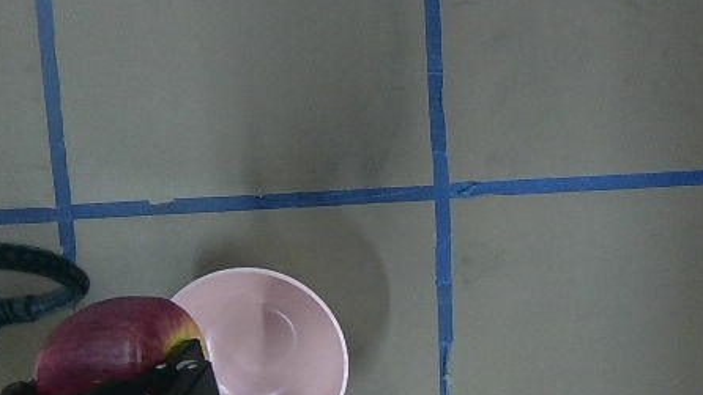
Prompt: distance from camera to the apple?
A. 0.162 meters B. 0.311 meters C. 0.084 meters
Response: B.

Prompt: distance from camera to the bowl located at (271, 334)?
A. 0.484 meters B. 0.874 meters
Response: A.

Prompt: How long is the apple at its longest point?
A. 0.031 meters B. 0.069 meters C. 0.007 meters D. 0.014 meters
Response: B.

Prompt: The bowl located at (271, 334) from the apple located at (117, 337), distance?
A. 0.178 meters B. 0.514 meters C. 0.303 meters D. 0.873 meters
Response: A.

